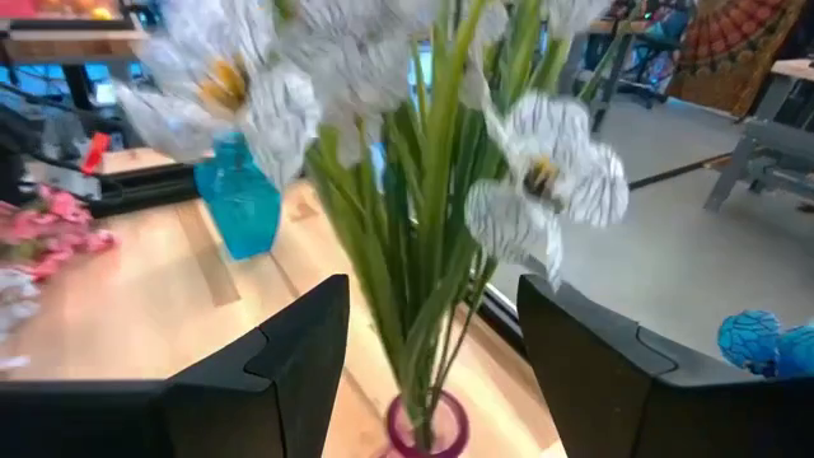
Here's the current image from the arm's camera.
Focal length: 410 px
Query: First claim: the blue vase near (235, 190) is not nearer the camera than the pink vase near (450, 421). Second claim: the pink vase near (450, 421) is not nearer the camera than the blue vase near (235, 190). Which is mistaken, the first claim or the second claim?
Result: The second claim
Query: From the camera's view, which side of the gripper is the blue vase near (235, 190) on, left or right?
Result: Left
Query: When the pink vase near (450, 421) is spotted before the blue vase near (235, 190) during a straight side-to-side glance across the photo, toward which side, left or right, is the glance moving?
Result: Left
